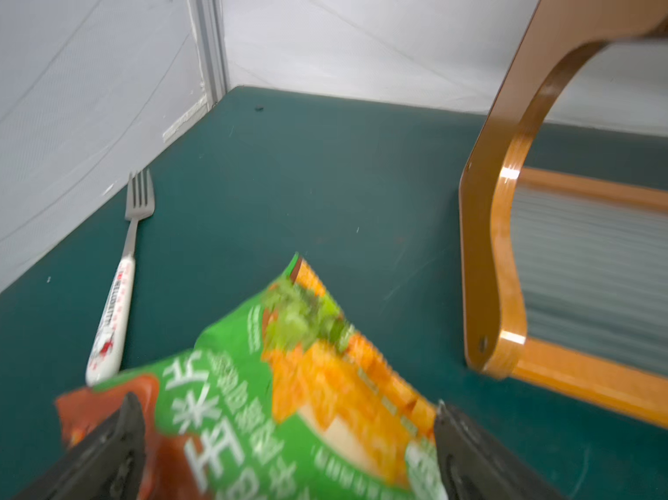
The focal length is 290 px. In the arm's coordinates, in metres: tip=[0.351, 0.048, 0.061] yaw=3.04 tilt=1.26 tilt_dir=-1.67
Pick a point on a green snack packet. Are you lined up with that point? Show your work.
Green snack packet: at (290, 429)
Where the gripper would land, going straight down: (290, 428)
Error right in the image ≈ 0.000 m
Error up in the image ≈ 0.000 m
Image right, in the arm's axes = (cos(yaw), sin(yaw)) = (cos(3.04), sin(3.04)) = (-0.995, 0.101)
Image up, in the arm's axes = (-sin(yaw), cos(yaw)) = (-0.101, -0.995)
Move = error right · image right + error up · image up = 0.000 · (-0.995, 0.101) + 0.000 · (-0.101, -0.995) = (0.000, 0.000) m
New position = tip + move = (0.351, 0.048) + (0.000, 0.000) = (0.351, 0.048) m
Length of the move = √(0.000² + 0.000²) = 0.000 m
Lined up (within 0.02 m)? 0.000 < 0.02, so yes
